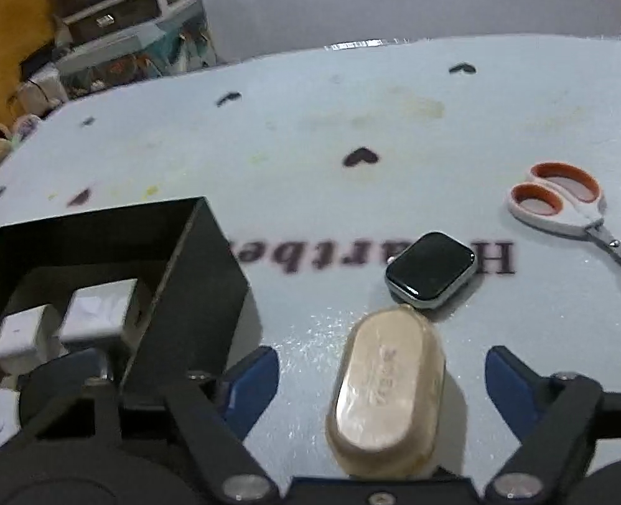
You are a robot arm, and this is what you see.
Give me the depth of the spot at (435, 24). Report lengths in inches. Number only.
41.0
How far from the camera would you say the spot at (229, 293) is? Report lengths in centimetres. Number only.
25.6
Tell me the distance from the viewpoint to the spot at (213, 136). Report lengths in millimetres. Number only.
441
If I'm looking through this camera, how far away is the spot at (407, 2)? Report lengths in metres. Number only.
1.026
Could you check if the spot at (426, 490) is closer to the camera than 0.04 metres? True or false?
False.
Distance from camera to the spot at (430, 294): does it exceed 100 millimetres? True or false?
True.
